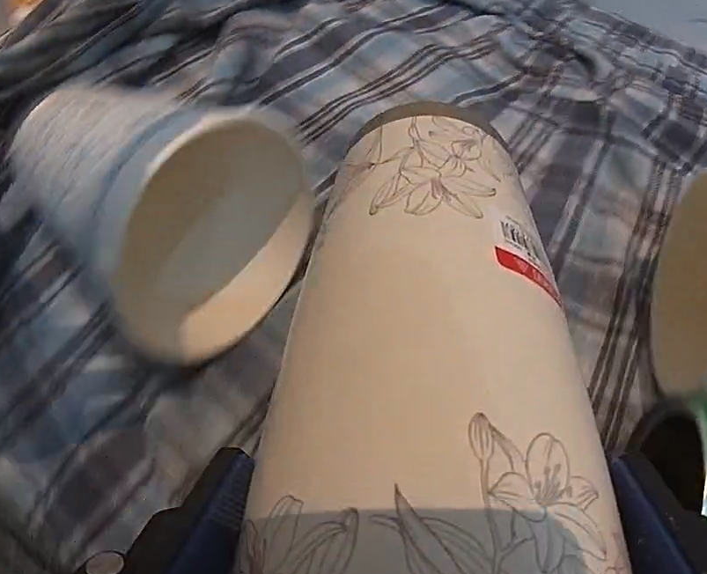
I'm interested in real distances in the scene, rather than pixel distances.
pixel x=354, y=499 to pixel x=321, y=88 straight line: 26 centimetres.
depth of pixel x=395, y=559: 7 centimetres.
closer one (pixel x=272, y=132, pixel x=354, y=499): Pixel x=354, y=499.
